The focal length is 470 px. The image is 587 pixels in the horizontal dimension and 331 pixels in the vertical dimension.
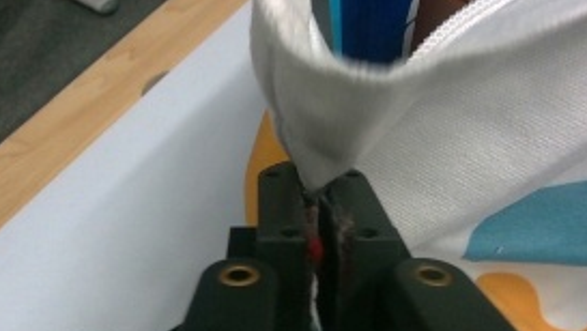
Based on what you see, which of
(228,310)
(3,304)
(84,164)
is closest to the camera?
(228,310)

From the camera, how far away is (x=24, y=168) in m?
0.35

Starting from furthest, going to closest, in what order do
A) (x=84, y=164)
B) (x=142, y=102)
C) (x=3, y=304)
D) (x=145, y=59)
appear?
(x=145, y=59) → (x=142, y=102) → (x=84, y=164) → (x=3, y=304)

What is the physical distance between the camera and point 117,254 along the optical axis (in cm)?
28.7

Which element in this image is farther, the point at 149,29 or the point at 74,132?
the point at 149,29

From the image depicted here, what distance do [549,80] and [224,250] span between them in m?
0.21

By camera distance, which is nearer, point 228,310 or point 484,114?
point 228,310

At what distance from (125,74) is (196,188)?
0.520 feet

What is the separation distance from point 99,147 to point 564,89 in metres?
0.30

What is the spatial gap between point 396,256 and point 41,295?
0.867 ft

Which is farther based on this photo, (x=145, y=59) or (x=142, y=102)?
(x=145, y=59)

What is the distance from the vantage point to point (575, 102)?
13.4 centimetres

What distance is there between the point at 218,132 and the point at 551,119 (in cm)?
24.2

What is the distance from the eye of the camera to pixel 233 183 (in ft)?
1.04

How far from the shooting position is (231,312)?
0.07m

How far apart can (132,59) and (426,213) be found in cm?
34.9

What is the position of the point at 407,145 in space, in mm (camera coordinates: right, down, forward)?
(32, -6, 135)

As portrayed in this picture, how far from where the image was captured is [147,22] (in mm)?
449

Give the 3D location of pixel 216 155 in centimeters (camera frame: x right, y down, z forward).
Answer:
(-5.5, -0.7, 32.9)

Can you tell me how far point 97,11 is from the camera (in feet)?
4.63

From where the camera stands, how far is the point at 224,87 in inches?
14.47

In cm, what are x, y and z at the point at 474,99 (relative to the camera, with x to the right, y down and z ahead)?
(4.8, -1.8, 13.0)

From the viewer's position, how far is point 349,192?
4.11 inches
